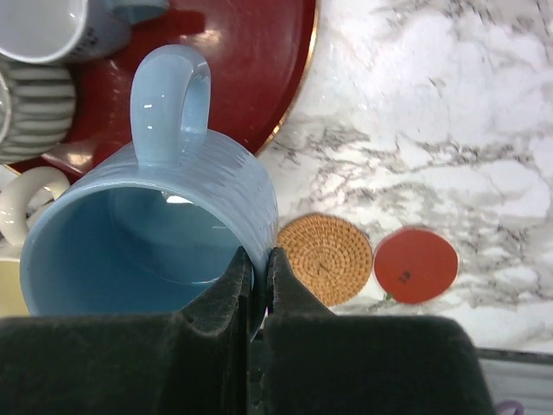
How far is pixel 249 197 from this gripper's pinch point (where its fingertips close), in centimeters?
2.7

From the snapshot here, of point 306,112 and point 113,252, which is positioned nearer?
point 113,252

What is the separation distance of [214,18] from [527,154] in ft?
0.924

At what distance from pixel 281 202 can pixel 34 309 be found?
0.687 ft

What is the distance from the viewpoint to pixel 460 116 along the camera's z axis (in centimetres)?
27.8

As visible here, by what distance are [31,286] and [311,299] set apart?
10.5 cm

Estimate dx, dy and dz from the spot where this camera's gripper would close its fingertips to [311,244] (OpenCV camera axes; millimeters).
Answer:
(36, 12, 166)

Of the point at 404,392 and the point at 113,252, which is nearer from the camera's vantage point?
the point at 404,392

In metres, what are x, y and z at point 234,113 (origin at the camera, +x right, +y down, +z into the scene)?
(-0.037, -0.079, 0.278)

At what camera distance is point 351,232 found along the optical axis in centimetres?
31.1

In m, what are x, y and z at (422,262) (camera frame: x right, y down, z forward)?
(0.139, 0.051, 0.325)

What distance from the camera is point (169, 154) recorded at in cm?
12.0

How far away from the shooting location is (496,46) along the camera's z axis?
0.258 meters

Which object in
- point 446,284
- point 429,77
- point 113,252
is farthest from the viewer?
point 446,284

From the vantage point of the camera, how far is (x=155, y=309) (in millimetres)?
167

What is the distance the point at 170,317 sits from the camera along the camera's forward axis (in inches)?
1.37

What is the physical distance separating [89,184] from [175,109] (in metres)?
0.038

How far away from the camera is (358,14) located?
25.3 centimetres

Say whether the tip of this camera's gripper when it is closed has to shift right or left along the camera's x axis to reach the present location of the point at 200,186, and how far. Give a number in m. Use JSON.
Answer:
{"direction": "left", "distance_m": 0.022}

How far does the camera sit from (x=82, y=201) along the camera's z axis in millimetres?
137

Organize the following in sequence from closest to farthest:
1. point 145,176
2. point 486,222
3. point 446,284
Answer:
point 145,176 → point 486,222 → point 446,284

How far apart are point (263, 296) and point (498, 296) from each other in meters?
0.343

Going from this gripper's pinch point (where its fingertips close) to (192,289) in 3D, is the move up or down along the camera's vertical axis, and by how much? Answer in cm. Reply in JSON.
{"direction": "down", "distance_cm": 2.3}

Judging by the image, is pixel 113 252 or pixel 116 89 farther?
pixel 116 89

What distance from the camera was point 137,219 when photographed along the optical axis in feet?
0.574

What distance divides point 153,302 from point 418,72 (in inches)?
9.95

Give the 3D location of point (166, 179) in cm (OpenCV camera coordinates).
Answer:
(-3.8, -1.0, 11.3)
